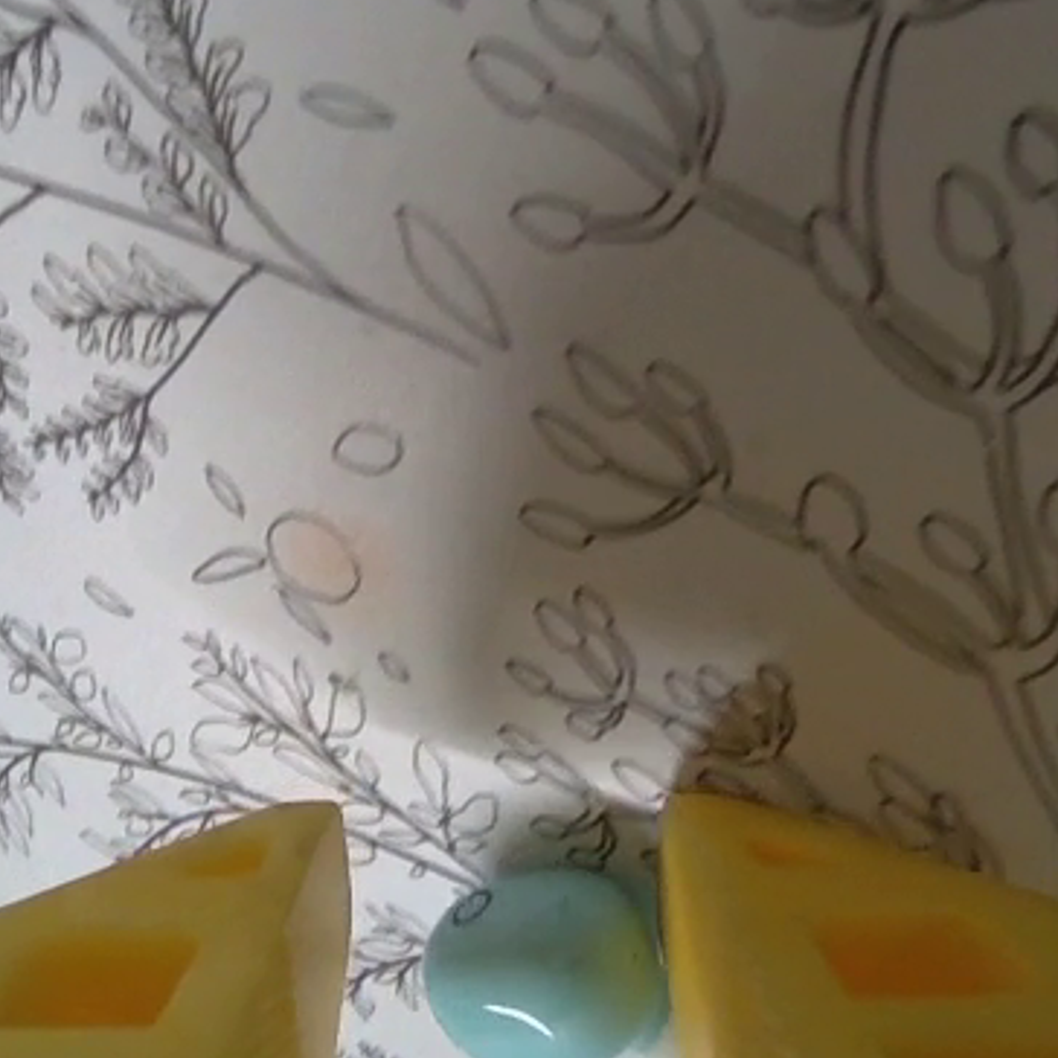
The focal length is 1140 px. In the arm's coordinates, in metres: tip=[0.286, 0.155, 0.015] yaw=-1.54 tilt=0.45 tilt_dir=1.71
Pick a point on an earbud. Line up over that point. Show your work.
Earbud: pixel (544, 972)
Spot straight below the gripper: (535, 797)
Offset right in the picture ≈ 0.005 m
Offset up in the picture ≈ -0.009 m
Picture right, in the arm's axes = (cos(yaw), sin(yaw)) = (cos(-1.54), sin(-1.54)) = (0.031, -1.000)
Picture up, in the arm's axes = (-sin(yaw), cos(yaw)) = (1.000, 0.031)
Move = offset right × picture right + offset up × picture up = 0.005 × (0.031, -1.000) + (-0.009) × (1.000, 0.031) = (-0.009, -0.005) m
Goal = tip + move = (0.286, 0.155) + (-0.009, -0.005) = (0.277, 0.150) m
Length of the move = √((-0.009)² + (-0.005)²) = 0.010 m
Lined up before moving (within 0.02 m)? 0.010 < 0.02, so yes
